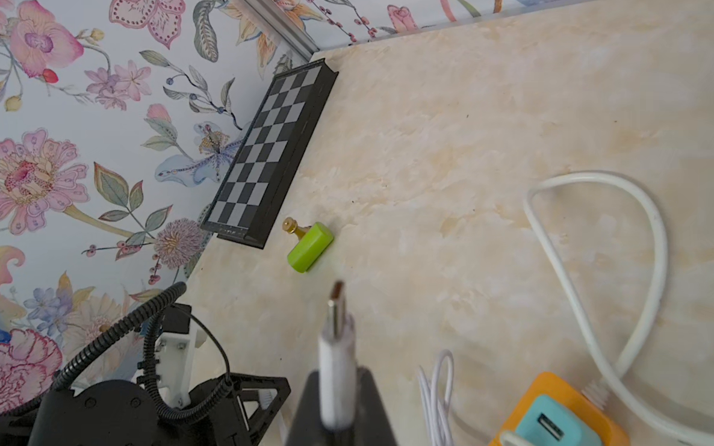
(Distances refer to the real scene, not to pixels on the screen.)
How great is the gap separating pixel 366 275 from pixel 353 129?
22.6cm

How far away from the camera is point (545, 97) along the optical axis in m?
0.394

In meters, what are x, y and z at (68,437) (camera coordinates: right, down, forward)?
(-0.168, 0.114, 0.242)

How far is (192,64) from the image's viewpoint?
71.0 cm

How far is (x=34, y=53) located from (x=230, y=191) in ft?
1.145

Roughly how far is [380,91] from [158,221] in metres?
0.467

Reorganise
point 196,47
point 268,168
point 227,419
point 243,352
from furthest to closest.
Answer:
point 196,47 → point 268,168 → point 243,352 → point 227,419

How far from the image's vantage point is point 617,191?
0.321m

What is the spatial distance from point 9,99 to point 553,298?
73.7 cm

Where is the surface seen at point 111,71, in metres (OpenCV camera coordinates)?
(-0.411, -0.236, 0.631)

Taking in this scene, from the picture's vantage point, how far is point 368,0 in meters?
0.613

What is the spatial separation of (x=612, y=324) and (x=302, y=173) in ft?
1.466

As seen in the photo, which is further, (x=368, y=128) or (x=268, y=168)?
(x=268, y=168)

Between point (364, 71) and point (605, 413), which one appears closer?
point (605, 413)

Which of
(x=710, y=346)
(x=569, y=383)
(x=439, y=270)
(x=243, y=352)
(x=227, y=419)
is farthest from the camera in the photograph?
(x=243, y=352)

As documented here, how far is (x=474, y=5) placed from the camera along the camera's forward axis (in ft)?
1.703

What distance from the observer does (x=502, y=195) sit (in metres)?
0.383

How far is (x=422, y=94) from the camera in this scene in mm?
517

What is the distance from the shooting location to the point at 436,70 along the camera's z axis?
51.9 centimetres

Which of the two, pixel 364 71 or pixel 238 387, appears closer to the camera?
pixel 238 387

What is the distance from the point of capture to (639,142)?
32.2cm

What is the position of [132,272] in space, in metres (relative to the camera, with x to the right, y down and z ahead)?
(-0.408, 0.081, 0.726)

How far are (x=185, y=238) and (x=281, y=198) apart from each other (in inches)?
10.60
